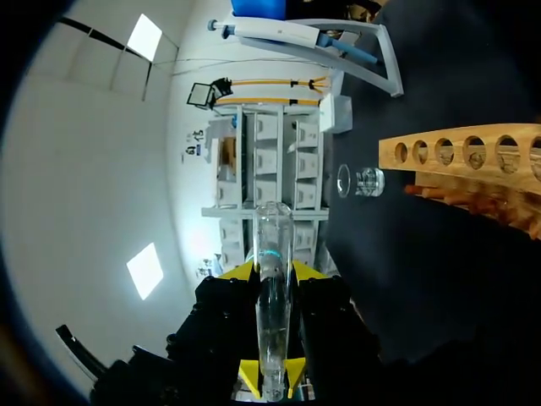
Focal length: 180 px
- the spot at x=287, y=47 z-depth: 0.6 ft.
- true distance the spot at x=161, y=76 to the spot at x=195, y=270: 10.4 ft.
- the spot at x=161, y=76 camera depth: 5.7 ft.
- straight-line distance the spot at x=385, y=163 to the spot at x=287, y=47: 0.7 ft.
- front-most of the spot at x=325, y=185, the spot at x=385, y=163: The spot at x=385, y=163.
- closer to camera (the spot at x=195, y=270 vs the spot at x=379, y=243): The spot at x=379, y=243.
